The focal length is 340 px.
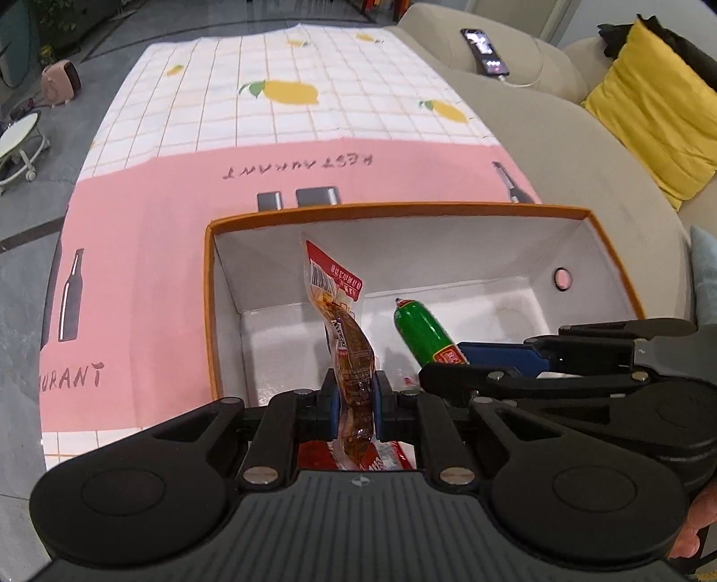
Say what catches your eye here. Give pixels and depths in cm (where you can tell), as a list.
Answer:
- sausage (424, 331): 18.0 cm
- clear vacuum-packed meat snack (347, 331)
- phone (486, 58): 60.2 cm
- orange box (209, 314): 13.9 cm
- beige sofa (560, 134): 53.2 cm
- yellow cushion (650, 103)

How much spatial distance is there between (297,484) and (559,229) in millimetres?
281

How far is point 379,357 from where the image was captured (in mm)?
261

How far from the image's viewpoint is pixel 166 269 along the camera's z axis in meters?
0.259

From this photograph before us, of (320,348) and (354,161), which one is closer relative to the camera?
(320,348)

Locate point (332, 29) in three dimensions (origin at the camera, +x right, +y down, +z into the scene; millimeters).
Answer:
(-62, -622, 582)

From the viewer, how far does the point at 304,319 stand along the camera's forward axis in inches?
10.31

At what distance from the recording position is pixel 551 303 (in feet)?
0.971

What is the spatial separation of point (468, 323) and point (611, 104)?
0.897m

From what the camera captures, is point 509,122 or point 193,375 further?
point 509,122

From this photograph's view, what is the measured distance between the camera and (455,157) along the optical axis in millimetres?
403

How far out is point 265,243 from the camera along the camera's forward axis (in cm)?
18.5

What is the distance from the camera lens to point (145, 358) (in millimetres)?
222

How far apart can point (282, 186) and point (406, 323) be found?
8.56 inches

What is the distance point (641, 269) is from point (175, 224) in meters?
0.645

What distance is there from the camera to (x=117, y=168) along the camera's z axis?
0.301m

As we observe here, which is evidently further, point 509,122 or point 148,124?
point 509,122

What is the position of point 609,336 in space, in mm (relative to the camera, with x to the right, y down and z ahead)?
(131, 19, 139)
